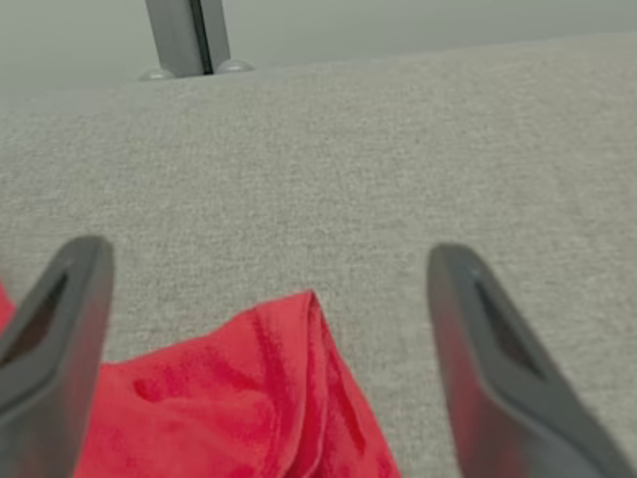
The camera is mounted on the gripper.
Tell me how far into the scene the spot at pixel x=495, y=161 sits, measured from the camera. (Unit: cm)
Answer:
29.7 cm
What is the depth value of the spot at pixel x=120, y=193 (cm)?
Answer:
30.0 cm
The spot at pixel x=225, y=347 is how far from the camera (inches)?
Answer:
8.3 in
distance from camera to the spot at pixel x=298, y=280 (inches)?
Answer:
9.7 in
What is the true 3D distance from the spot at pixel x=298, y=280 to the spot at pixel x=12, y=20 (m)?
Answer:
0.527 m
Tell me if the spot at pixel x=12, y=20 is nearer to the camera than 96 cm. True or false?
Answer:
true
